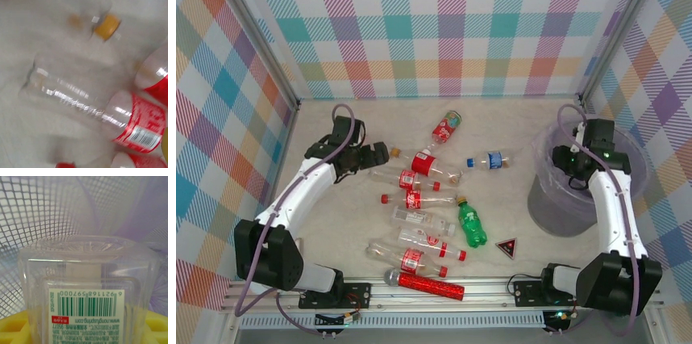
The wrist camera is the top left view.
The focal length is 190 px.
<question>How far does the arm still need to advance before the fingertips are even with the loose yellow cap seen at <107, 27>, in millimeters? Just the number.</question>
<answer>152</answer>
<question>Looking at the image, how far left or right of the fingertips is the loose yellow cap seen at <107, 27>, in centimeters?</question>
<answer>right: 5.1</answer>
